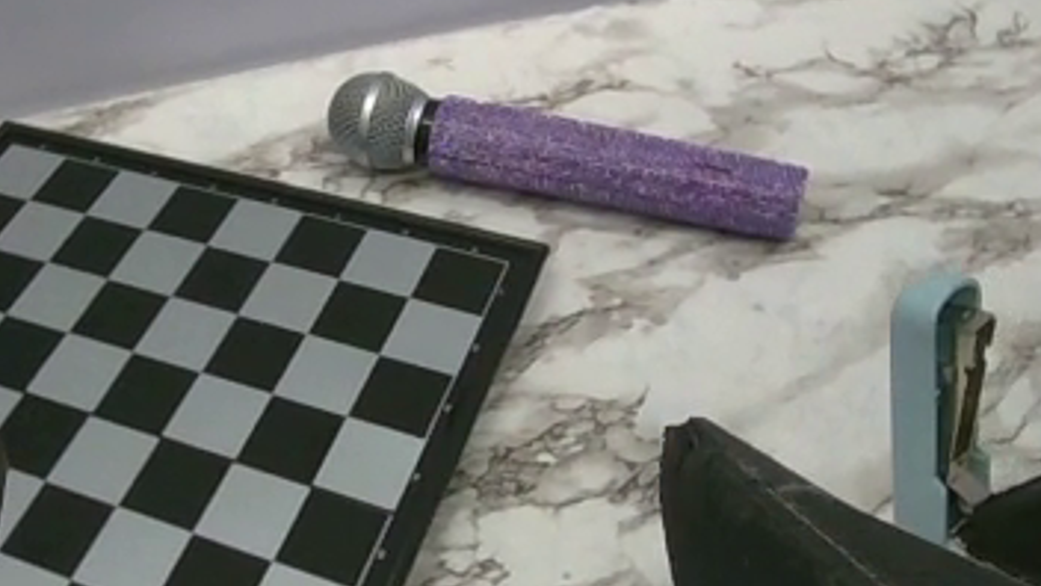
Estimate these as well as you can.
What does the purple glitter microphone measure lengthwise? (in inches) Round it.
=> 9
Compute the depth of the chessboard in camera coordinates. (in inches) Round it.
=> 20
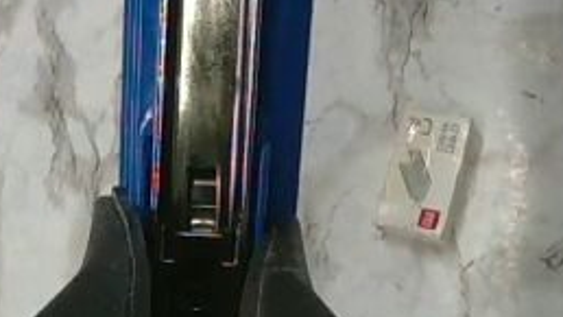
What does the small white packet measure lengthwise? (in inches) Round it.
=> 2
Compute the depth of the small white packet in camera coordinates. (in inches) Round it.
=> 14
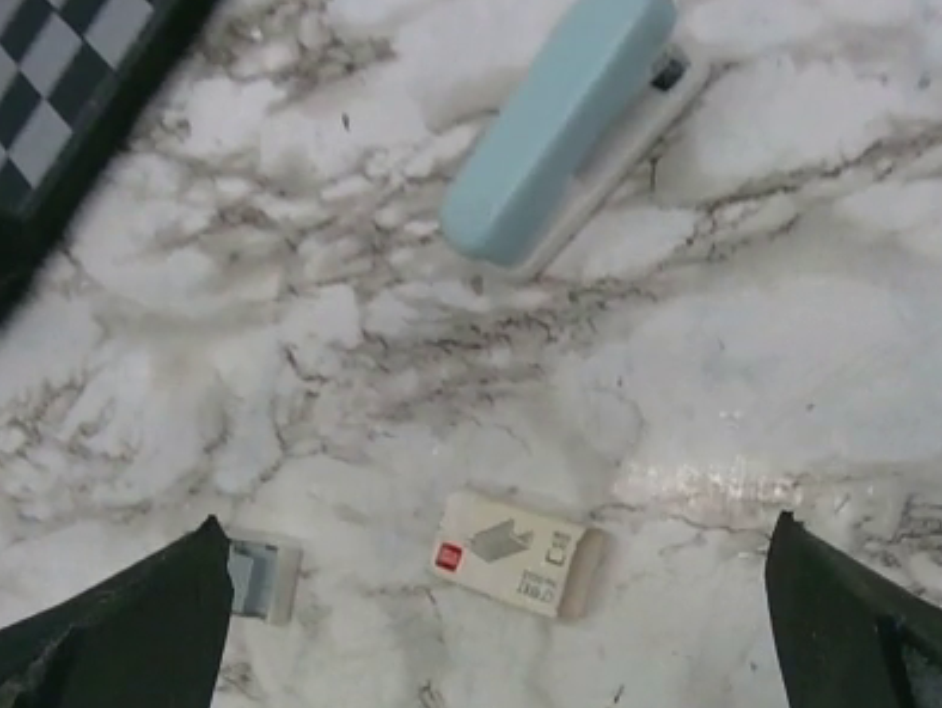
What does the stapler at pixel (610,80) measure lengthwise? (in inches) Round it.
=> 4
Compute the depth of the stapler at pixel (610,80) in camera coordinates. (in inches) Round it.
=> 12
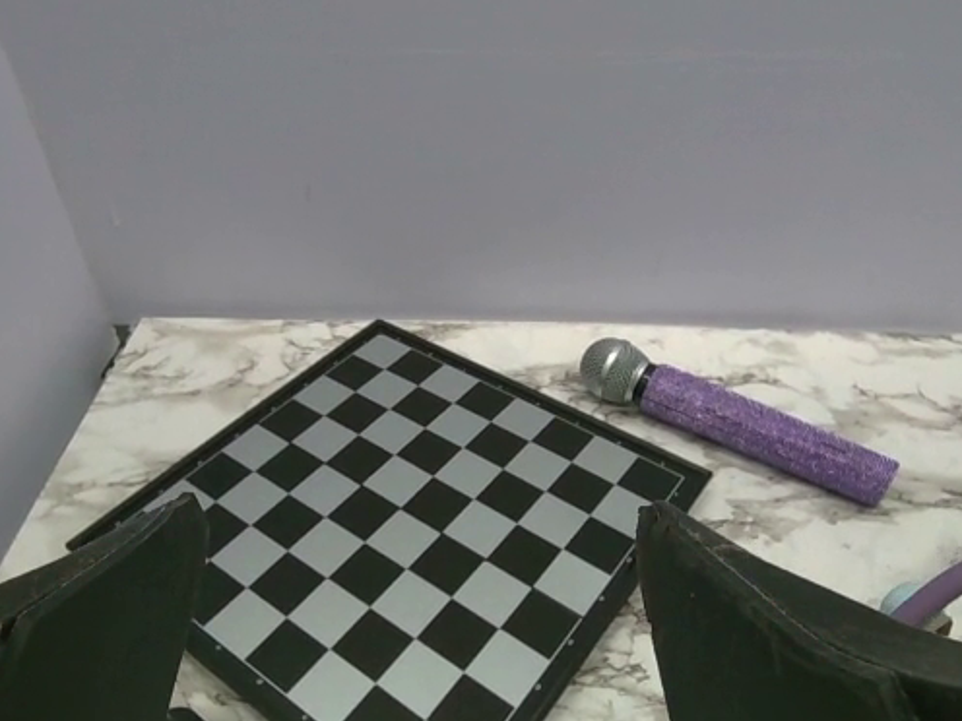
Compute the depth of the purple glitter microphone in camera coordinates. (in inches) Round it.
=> 24
